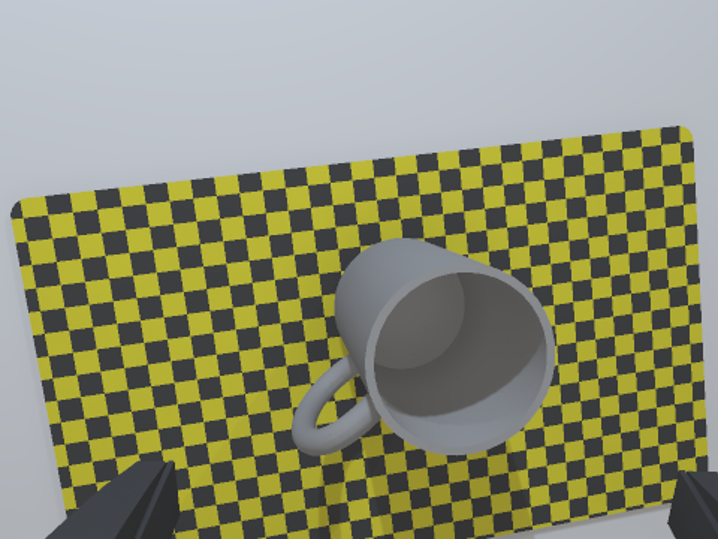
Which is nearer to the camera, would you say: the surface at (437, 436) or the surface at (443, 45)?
surface at (437, 436)
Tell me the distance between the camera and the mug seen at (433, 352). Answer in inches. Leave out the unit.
13.6
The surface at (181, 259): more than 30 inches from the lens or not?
no
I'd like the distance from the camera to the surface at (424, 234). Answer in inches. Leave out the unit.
13.4
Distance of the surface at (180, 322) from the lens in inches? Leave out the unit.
13.0
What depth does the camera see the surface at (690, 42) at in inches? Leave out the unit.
13.8
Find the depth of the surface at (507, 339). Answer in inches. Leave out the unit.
11.1
